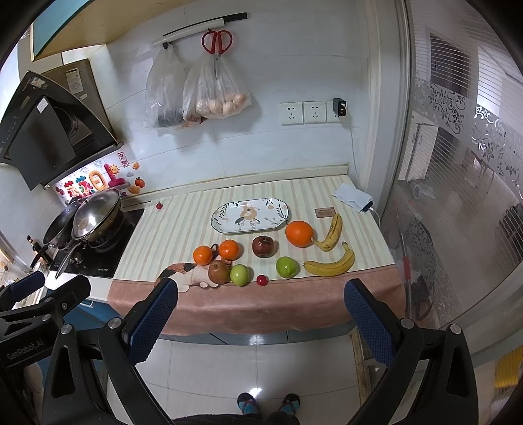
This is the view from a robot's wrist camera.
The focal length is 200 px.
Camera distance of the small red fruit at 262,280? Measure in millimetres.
It's about 530mm away.

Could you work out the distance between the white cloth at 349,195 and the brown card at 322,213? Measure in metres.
That's roughly 0.140m.

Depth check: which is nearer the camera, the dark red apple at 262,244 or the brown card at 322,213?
The dark red apple is in front.

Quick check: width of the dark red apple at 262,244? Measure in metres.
The dark red apple at 262,244: about 0.063m.

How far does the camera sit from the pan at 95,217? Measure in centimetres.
62.7cm or so.

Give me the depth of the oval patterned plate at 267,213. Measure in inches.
Depth: 28.7in.

